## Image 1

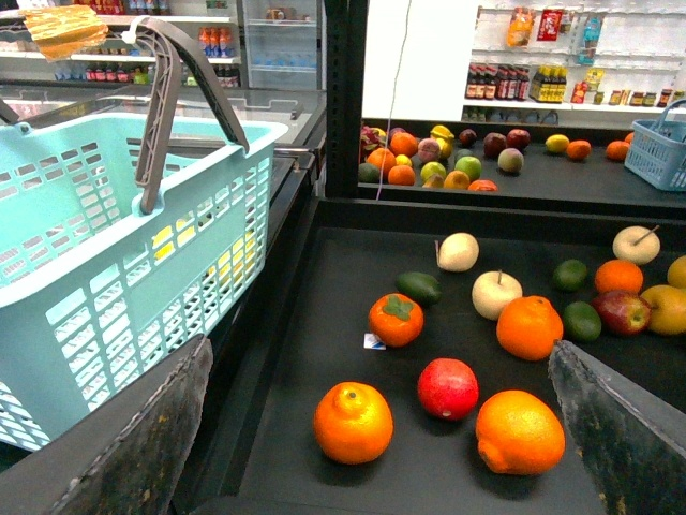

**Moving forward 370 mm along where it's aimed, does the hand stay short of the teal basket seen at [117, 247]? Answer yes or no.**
No

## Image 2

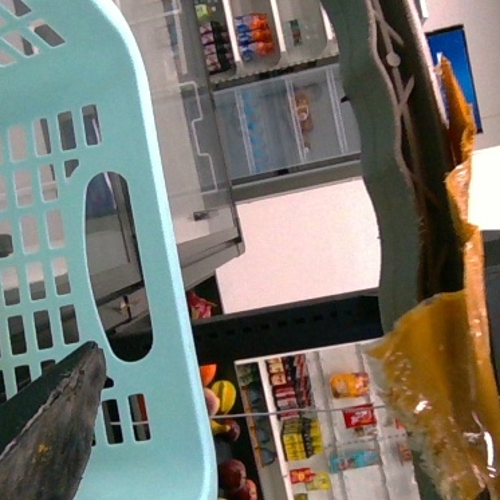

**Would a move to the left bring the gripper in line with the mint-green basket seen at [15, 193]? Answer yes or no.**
Yes

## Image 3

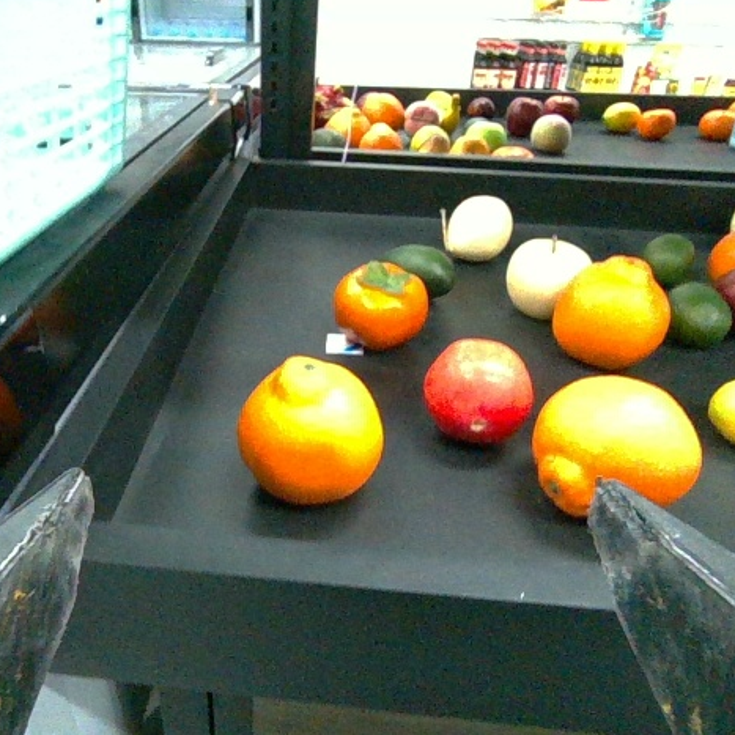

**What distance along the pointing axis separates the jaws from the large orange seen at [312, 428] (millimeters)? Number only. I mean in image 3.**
234

